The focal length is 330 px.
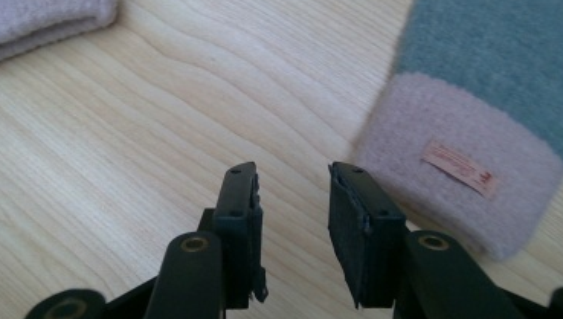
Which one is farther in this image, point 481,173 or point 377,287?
point 481,173

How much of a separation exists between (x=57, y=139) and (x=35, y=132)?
0.011 metres

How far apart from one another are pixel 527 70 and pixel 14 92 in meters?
0.240

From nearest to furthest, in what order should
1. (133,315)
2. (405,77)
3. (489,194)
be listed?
(133,315) < (489,194) < (405,77)

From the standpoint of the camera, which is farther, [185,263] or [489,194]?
[489,194]

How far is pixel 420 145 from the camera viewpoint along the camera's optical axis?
143mm

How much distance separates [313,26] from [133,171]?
11.1cm

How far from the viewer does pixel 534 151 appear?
0.144 m

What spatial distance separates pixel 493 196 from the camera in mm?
136

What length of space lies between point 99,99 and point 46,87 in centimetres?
2.7

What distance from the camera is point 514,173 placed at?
0.139 metres

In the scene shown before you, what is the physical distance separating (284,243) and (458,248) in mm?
89

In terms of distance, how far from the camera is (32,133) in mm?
151

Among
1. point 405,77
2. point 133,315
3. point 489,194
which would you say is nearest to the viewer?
point 133,315

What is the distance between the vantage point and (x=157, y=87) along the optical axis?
0.157 metres

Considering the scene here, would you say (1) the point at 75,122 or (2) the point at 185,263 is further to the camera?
(1) the point at 75,122

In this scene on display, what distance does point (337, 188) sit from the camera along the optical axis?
0.316 feet

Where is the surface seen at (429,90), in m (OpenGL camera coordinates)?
(0.066, 0.031, -0.152)

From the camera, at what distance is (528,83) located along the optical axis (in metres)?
0.154

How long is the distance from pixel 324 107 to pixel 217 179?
0.061 m

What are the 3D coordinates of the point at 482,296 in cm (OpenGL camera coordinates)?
(3.4, -2.3, -5.6)

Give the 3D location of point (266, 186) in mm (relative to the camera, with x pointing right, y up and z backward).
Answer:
(-7, -13, -152)

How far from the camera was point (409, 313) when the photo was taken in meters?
0.069
